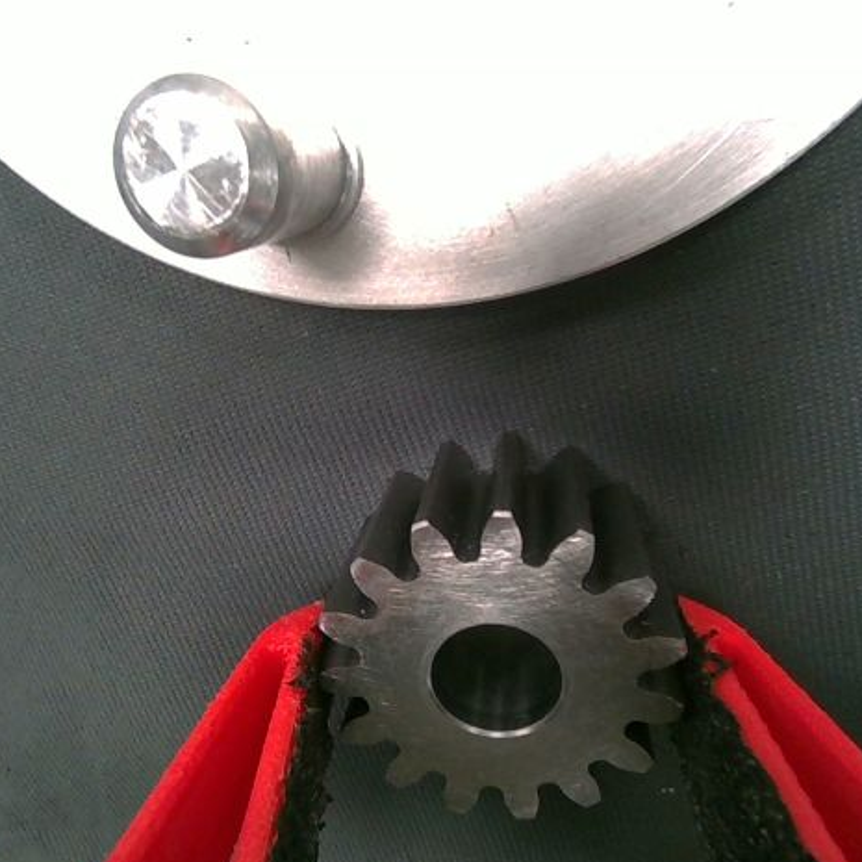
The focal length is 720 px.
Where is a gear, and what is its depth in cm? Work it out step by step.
Position in the image: (499, 677)
Edge pixels: (332, 691), (651, 577)
Apparent size = √((651 − 332)² + (691 − 577)²) = 339 px
Physical size ≈ 3.9 cm
Distance from the camera = focal length × physical size / apparent size = 720 × 3.9 / 339 = 8.3 cm
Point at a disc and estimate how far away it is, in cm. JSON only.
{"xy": [575, 128], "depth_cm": 7.4}
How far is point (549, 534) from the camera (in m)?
0.078
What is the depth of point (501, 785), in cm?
8.5
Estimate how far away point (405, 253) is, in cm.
8.1
